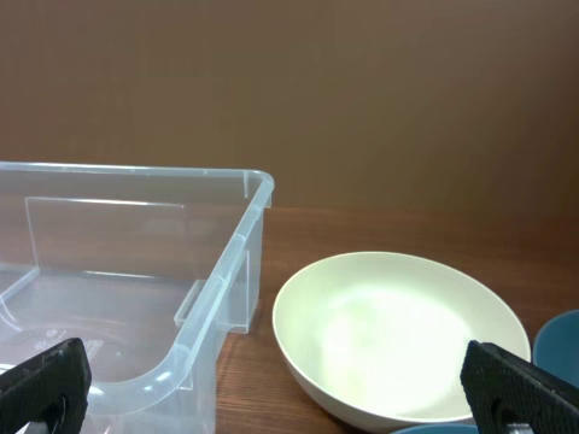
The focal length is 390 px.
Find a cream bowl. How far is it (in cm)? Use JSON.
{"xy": [381, 314], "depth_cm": 39.4}
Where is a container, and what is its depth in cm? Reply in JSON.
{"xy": [98, 253], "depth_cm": 45.3}
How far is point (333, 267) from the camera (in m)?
0.41
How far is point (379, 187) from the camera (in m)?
0.61
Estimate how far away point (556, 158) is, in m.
0.56
